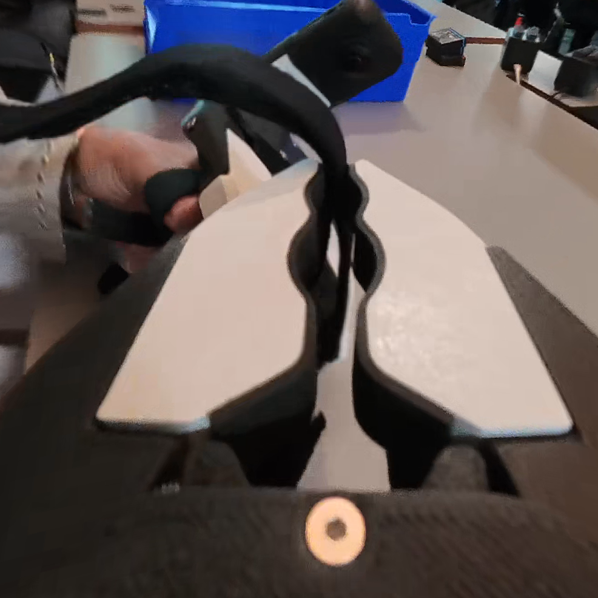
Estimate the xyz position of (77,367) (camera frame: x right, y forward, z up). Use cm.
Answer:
(-3.2, 7.8, -0.9)

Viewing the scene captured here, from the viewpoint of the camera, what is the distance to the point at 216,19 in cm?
40.6

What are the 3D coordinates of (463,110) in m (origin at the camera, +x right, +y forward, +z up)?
(0.201, 0.541, 0.229)

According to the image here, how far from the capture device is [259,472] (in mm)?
226

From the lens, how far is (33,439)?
0.070m

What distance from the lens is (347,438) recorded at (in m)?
0.242

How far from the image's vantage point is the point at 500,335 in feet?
0.258

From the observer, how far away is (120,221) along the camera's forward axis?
245mm

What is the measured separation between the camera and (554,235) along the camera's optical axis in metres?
0.367

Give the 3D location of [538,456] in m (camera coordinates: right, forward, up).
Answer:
(0.031, 0.065, -0.019)

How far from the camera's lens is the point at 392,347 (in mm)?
78

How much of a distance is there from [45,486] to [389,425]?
0.045m

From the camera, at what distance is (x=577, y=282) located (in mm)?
331

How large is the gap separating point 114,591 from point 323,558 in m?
0.020
